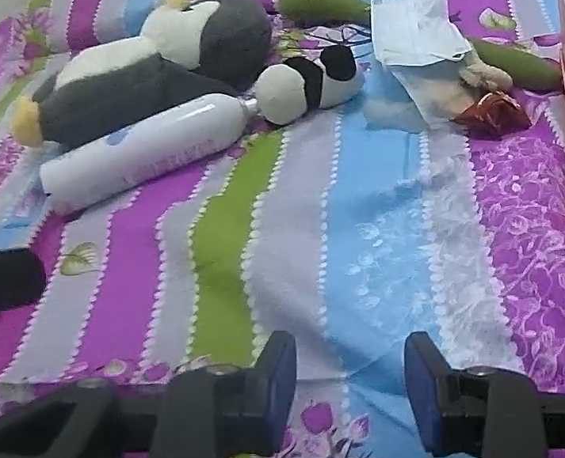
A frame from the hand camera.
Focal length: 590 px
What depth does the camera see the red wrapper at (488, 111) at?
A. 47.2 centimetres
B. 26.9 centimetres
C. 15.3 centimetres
A.
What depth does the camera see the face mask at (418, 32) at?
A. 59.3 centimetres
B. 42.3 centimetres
A.
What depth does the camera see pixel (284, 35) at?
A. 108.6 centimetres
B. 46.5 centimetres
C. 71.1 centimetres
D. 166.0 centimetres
C.
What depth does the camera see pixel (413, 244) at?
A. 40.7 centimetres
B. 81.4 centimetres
A.
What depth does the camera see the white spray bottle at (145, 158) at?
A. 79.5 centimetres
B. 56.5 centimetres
B.
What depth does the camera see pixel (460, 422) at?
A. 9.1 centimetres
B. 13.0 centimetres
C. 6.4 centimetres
A.
